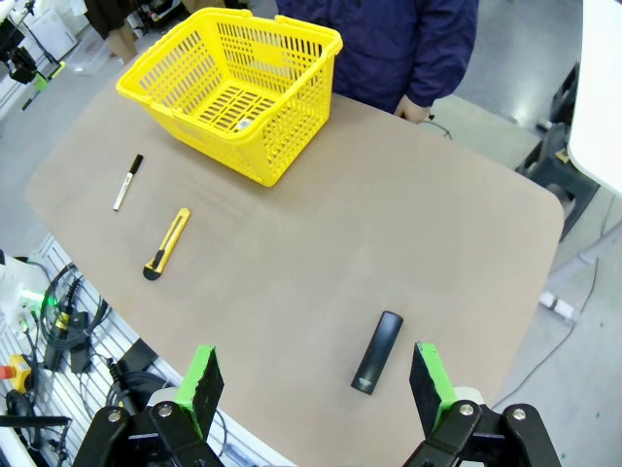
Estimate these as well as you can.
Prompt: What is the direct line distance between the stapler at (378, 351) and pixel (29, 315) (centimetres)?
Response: 87.6 centimetres

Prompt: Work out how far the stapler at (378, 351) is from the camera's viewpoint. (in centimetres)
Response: Close to 44.1 centimetres.

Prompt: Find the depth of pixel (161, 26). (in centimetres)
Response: Pixel (161, 26) sits about 248.9 centimetres away.

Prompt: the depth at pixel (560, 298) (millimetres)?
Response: Pixel (560, 298) sits about 1313 millimetres away.

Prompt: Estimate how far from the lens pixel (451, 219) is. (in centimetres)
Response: Somewhere near 54.4 centimetres.

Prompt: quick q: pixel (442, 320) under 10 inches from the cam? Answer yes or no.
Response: No

